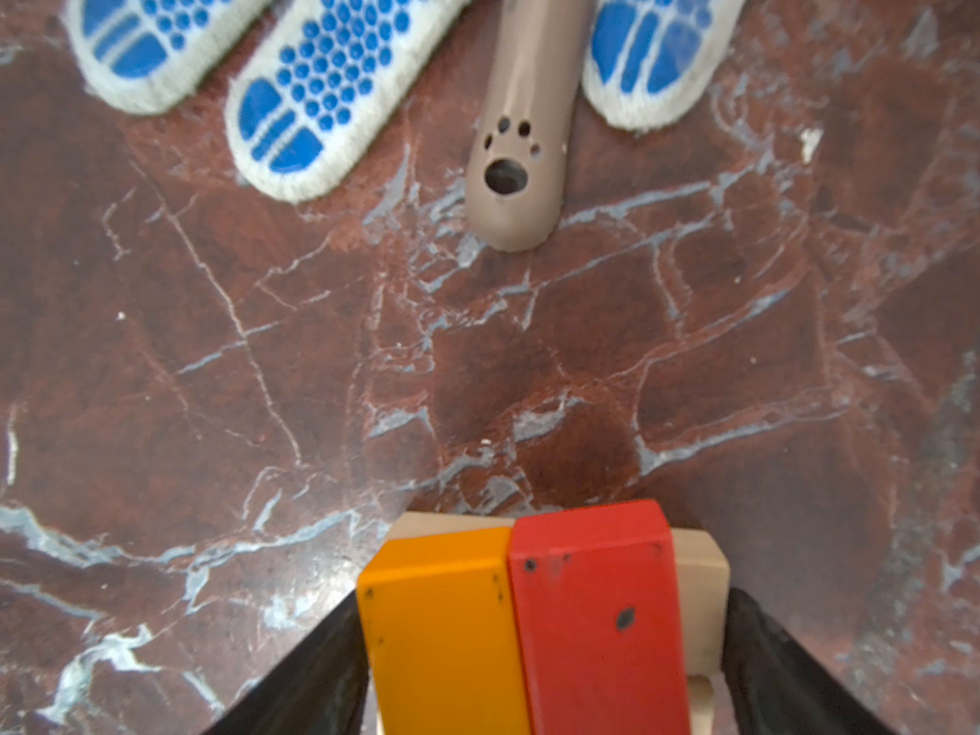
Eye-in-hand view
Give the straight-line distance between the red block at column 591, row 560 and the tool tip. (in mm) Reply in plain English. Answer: From the end effector fingertips to the red block at column 591, row 560 it is 30 mm.
